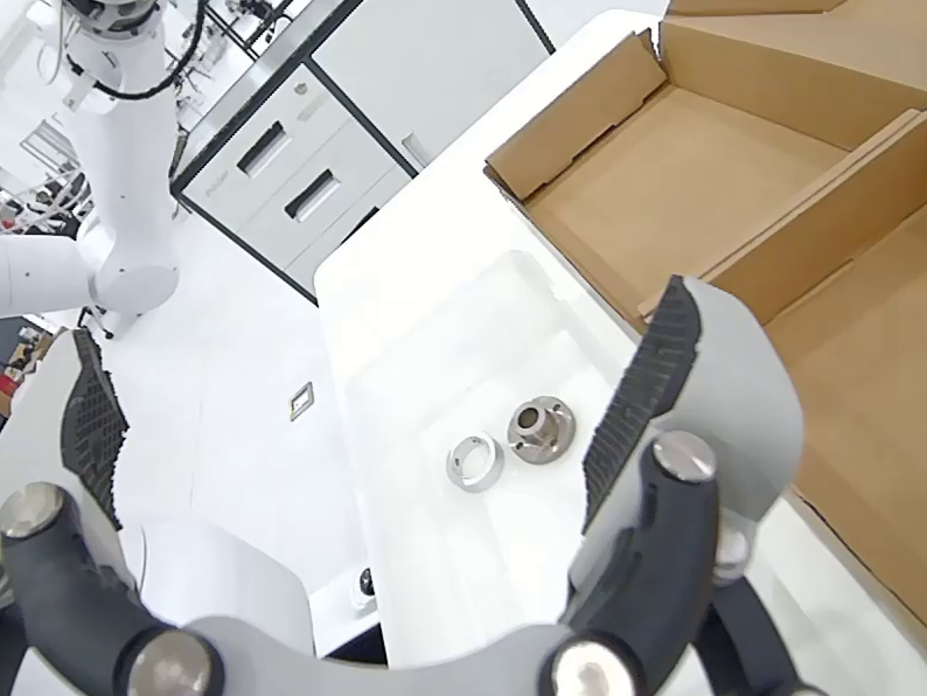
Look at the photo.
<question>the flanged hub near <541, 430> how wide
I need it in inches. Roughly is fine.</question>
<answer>Maybe 2 inches.</answer>
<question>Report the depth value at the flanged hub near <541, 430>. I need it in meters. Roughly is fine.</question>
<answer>The flanged hub near <541, 430> sits about 0.42 meters away.</answer>
